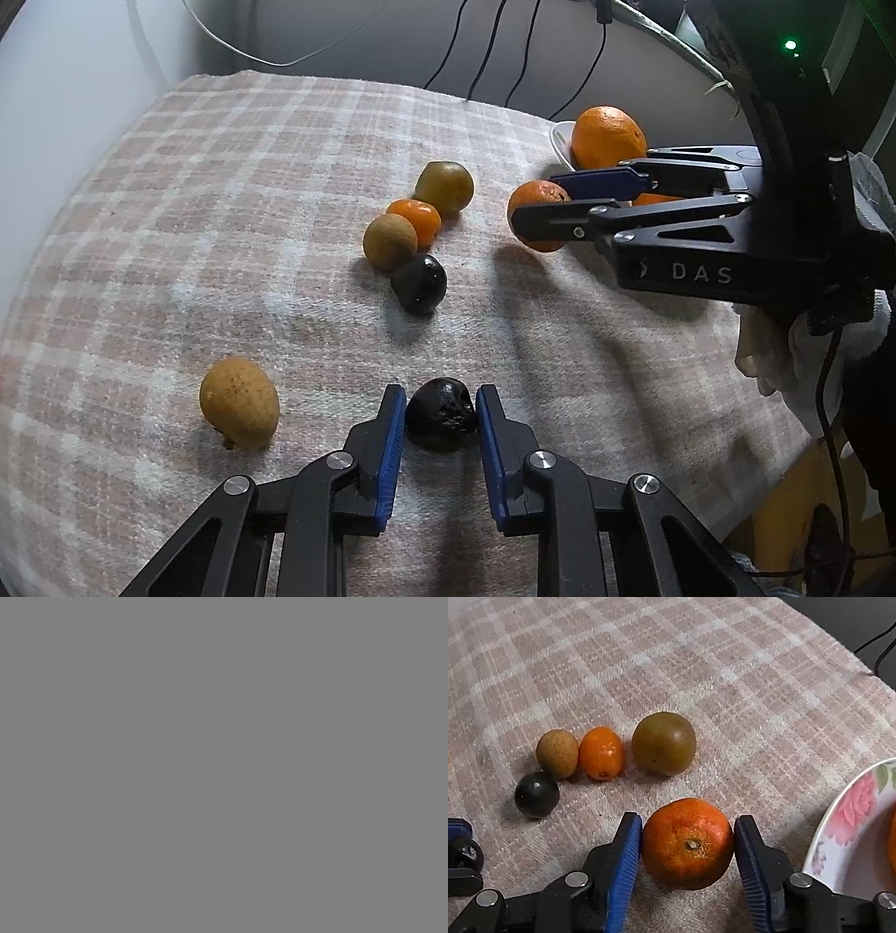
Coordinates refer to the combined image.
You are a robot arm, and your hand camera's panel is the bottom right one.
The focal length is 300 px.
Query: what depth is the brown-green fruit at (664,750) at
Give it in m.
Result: 0.147m
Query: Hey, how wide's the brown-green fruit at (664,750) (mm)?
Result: 33mm
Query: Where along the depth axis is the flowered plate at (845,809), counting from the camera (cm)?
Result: 12.6cm
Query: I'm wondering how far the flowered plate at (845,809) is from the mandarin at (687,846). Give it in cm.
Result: 7.7cm
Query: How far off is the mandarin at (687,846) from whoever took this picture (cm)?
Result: 10.7cm
